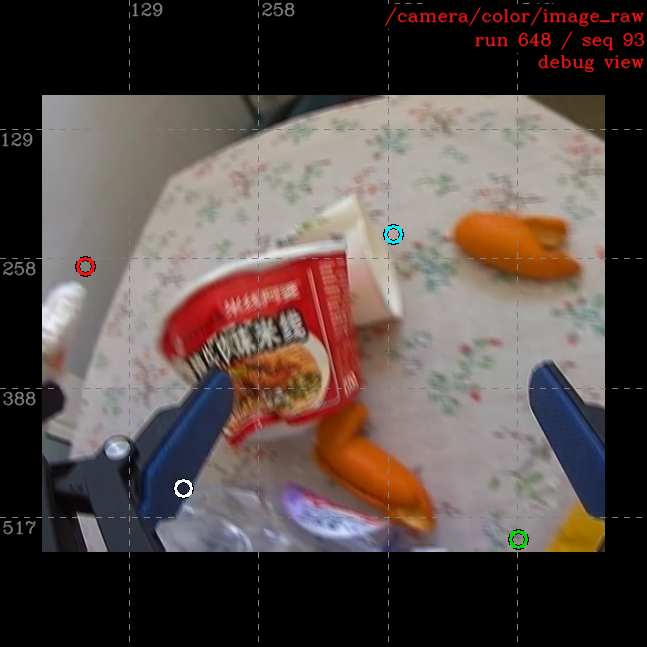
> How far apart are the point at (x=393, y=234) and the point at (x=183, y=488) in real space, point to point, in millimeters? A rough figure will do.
Around 225 mm.
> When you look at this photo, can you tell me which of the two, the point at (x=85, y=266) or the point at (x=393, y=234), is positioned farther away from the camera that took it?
The point at (x=85, y=266).
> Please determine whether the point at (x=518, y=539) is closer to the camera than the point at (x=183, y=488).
No.
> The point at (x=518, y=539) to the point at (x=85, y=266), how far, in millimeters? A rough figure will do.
Around 622 mm.
